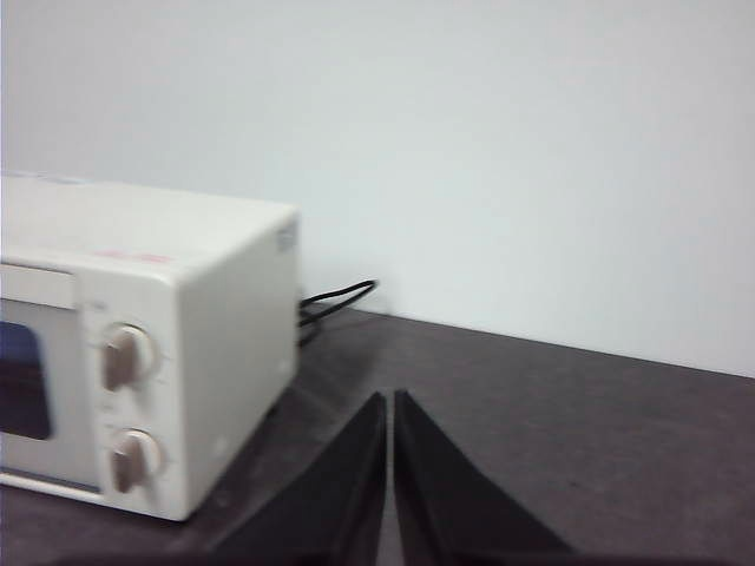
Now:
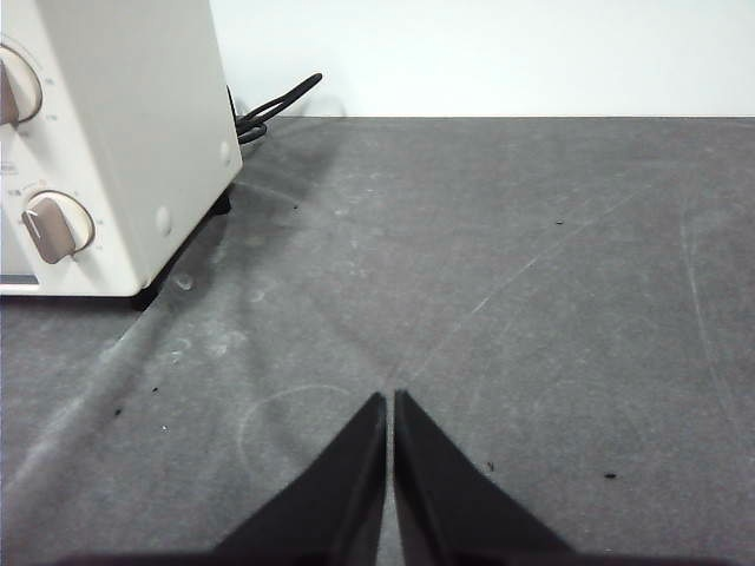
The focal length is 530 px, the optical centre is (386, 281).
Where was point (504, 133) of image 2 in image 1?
[531, 360]
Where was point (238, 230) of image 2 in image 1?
[278, 441]
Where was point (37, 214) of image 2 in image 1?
[123, 453]
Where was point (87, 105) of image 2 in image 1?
[187, 370]
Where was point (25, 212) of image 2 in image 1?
[114, 451]
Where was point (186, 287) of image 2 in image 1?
[223, 504]
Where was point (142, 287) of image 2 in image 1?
[190, 512]
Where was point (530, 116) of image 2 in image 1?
[556, 343]
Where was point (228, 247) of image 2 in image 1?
[267, 459]
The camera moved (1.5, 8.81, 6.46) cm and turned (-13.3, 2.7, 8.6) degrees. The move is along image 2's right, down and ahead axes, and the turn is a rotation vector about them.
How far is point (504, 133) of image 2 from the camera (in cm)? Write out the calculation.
Same point in image 1: (531, 360)
Lens distortion: small
Without the rotation = (531, 360) rotated by (13.3, -2.7, -8.6) degrees = (505, 216)
Parallax in y = 216 − 133 = 83 px
Pixels from centre = 216 − 281 = -65 px
Depth = (focal length × move down − pixels from centre × move ahead) / parallax = (530 × 8.81 − (-65) × 6.46) / 83 = (4669.3 − (-419.9)) / 83 = 5089.2 / 83 = 61.3 cm
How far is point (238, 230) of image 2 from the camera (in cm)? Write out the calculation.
Same point in image 1: (278, 441)
Lens distortion: small
Without the rotation = (278, 441) rotated by (13.3, -2.7, -8.6) degrees = (272, 330)
Parallax in y = 330 − 230 = 100 px
Pixels from centre = 330 − 281 = 49 px
Depth = (focal length × move down − pixels from centre × move ahead) / parallax = (530 × 8.81 − 49 × 6.46) / 100 = (4669.3 − 316.54) / 100 = 4352.76 / 100 = 43.5 cm
